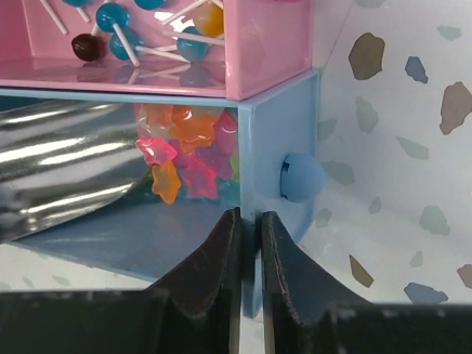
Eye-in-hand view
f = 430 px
The candies near x=184, y=147 are positioned to the gripper's left.
Counting only the direction the gripper points, the pink drawer near x=279, y=23 is ahead of the jaw tips by 0.054 m.
The camera depth at the open blue drawer near x=279, y=120 is 0.147 m.
To be in line with the scoop bowl near x=20, y=180, the fingertips should slide 0.101 m left.
Measured left/right from the fingertips, the pink drawer near x=279, y=23 sits 0.010 m right.
The left-right offset of the open blue drawer near x=279, y=120 with respect to the end effector is 0.010 m right.
